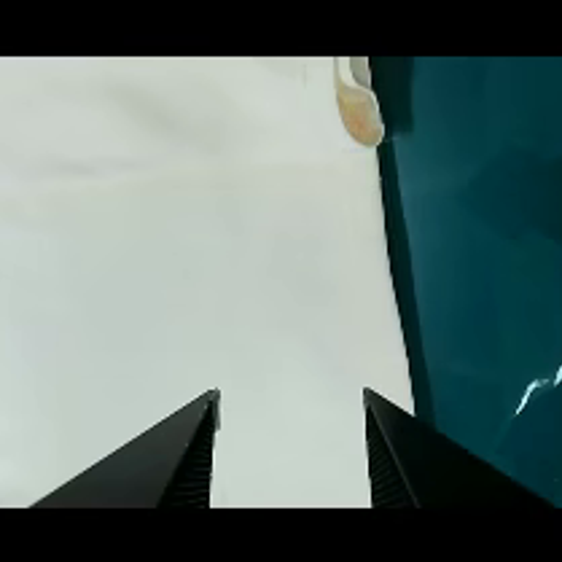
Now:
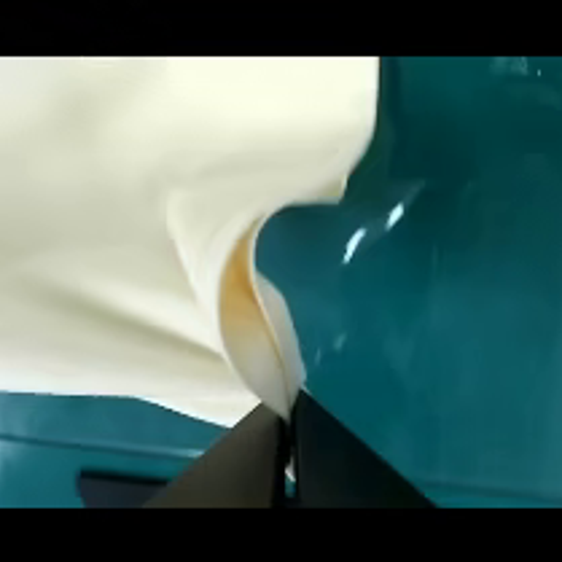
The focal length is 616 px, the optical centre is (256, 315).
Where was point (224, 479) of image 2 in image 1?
on the gripper
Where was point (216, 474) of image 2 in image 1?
on the gripper
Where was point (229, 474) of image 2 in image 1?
on the gripper
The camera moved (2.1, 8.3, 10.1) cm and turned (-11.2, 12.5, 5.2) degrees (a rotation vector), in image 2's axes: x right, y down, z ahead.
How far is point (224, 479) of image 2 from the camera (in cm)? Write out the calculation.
Same point in image 1: it moves with the camera, so can't triangulate
Estimated depth: about 11.3 cm
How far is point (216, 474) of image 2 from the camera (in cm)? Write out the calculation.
Same point in image 1: it moves with the camera, so can't triangulate
Estimated depth: about 11.5 cm
